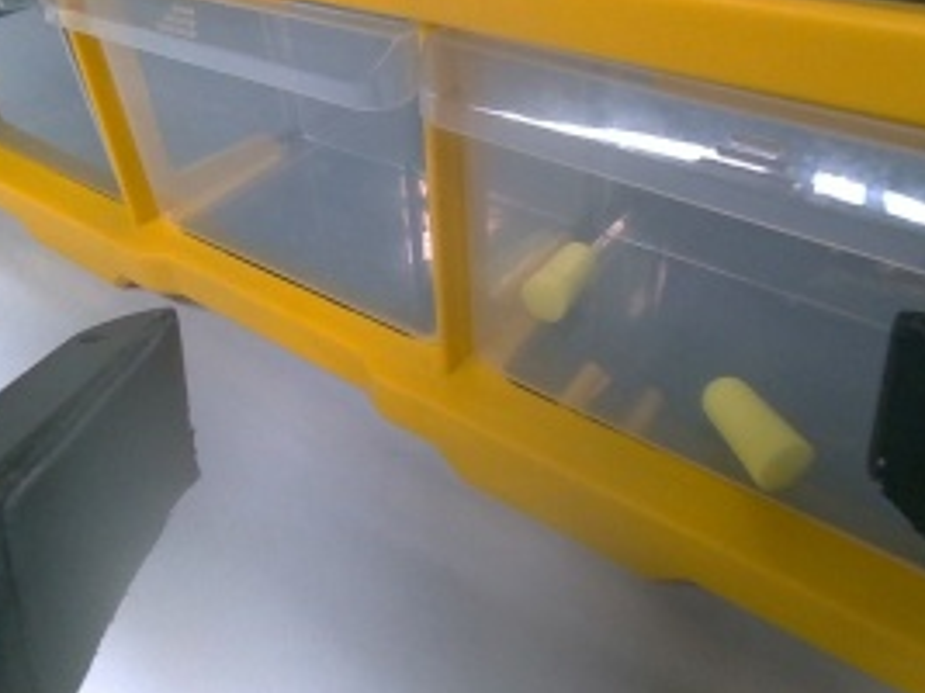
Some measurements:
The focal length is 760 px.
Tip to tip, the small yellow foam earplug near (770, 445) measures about 23 millimetres.
